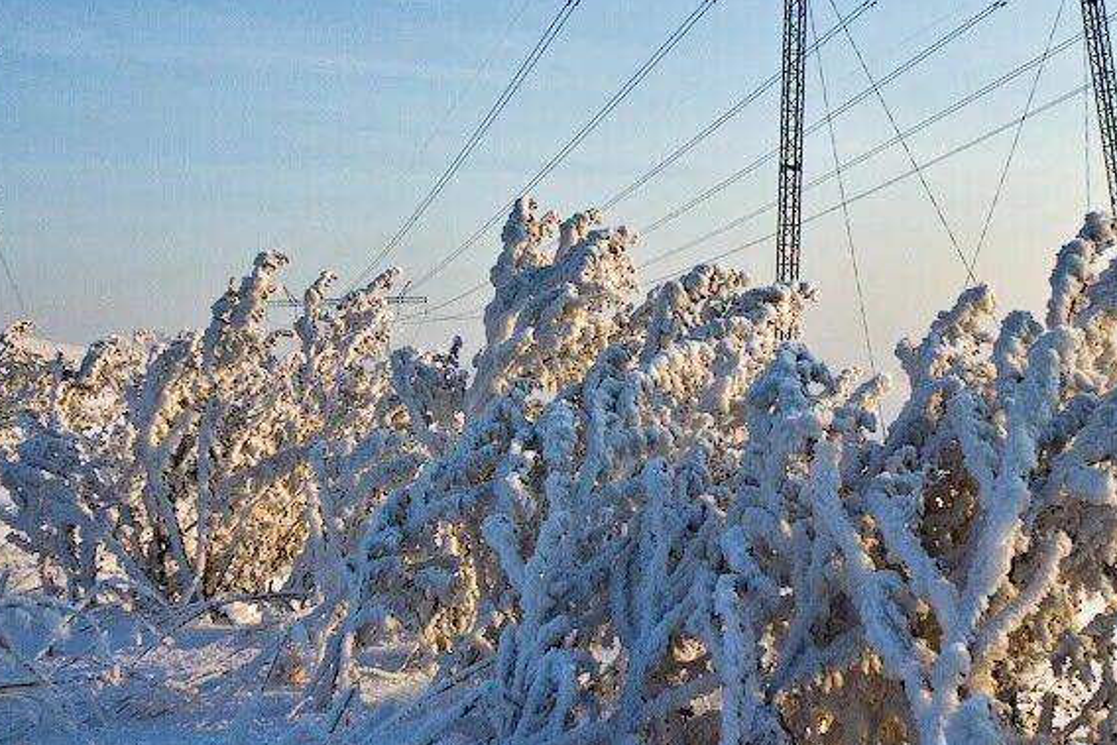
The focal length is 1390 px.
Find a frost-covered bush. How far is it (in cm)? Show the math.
Location: (217, 449)
Opposite edges: (26, 545), (413, 358)
Span in the image = √((413 − 26)² + (545 − 358)²) = 430 px
Physical span ≈ 100.0 cm
Depth = focal length × physical span ÷ span in the image = 1390 × 100.0 ÷ 430 = 323.3 cm
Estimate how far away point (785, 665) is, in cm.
169.2
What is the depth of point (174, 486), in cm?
326.4
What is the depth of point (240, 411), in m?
3.284
